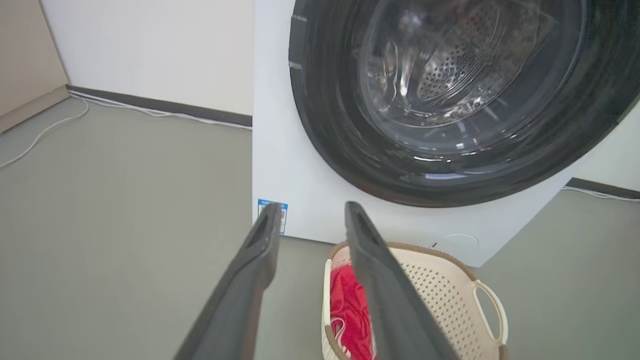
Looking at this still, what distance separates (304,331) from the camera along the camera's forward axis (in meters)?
0.514

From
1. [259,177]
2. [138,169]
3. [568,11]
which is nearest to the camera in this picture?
[568,11]

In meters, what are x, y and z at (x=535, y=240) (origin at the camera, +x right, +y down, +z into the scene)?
(0.774, 0.219, 0.892)

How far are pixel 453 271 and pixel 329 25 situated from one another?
0.516m

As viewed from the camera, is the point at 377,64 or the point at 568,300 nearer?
the point at 377,64

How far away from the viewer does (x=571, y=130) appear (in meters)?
0.408

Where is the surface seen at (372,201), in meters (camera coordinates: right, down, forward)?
(0.116, 0.047, 0.575)

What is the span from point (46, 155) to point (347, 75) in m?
0.963

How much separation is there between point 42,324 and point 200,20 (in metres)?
0.909

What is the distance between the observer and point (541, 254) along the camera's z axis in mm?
845

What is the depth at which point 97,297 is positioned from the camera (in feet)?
1.592

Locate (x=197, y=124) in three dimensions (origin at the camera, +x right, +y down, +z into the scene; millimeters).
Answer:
(-515, -235, 1072)

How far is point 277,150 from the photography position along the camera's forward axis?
1.769ft

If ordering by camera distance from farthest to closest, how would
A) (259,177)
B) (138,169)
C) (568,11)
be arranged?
1. (138,169)
2. (259,177)
3. (568,11)

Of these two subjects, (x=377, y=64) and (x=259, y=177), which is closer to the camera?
(x=377, y=64)

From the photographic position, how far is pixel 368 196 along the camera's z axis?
57.1 cm

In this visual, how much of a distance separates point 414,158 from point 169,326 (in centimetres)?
57.5

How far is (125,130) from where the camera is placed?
3.050ft

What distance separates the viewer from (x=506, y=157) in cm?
46.1

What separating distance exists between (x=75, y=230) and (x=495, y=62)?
3.138ft

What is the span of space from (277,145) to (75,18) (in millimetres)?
970

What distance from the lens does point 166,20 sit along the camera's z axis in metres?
0.850

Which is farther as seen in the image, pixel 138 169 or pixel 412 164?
pixel 138 169
